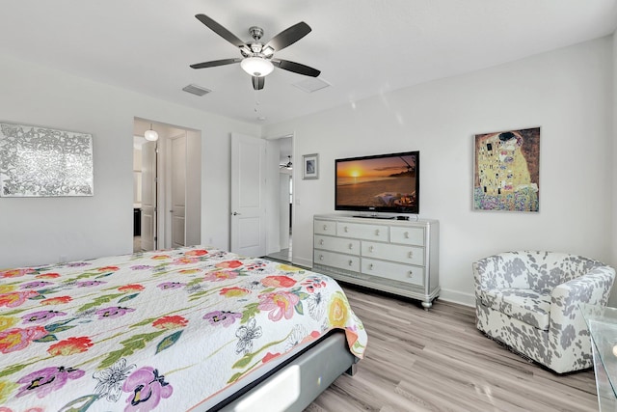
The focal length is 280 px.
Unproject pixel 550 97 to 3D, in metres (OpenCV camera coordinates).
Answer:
(2.31, -1.03, 2.62)

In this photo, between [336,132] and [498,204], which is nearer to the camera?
[498,204]

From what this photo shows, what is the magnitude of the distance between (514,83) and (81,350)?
12.6 feet

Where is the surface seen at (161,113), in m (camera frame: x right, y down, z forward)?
(-2.13, -1.34, 3.98)

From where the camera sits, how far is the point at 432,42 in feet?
8.16

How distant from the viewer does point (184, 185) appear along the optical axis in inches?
200

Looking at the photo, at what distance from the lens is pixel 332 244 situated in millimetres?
3688

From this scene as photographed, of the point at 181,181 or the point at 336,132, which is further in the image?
the point at 181,181

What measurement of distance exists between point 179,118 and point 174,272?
3057 mm

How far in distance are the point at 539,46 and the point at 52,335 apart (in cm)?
401

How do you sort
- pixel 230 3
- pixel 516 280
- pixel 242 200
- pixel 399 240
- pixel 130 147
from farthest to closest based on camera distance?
pixel 242 200, pixel 130 147, pixel 399 240, pixel 516 280, pixel 230 3

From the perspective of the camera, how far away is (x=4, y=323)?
117cm

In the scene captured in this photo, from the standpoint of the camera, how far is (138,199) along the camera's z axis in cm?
813

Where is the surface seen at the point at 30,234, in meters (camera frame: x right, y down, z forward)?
(-3.04, 0.32, 3.02)

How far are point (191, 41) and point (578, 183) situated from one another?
374cm

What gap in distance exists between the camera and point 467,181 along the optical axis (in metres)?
3.08

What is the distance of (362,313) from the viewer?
287 cm

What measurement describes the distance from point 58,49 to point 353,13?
2.82m

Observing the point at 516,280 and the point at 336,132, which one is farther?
the point at 336,132

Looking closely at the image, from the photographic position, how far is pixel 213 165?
4.64 m

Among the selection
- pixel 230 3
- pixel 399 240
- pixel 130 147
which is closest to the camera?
pixel 230 3

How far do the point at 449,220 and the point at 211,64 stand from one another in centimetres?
295

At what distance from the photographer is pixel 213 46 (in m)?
2.58
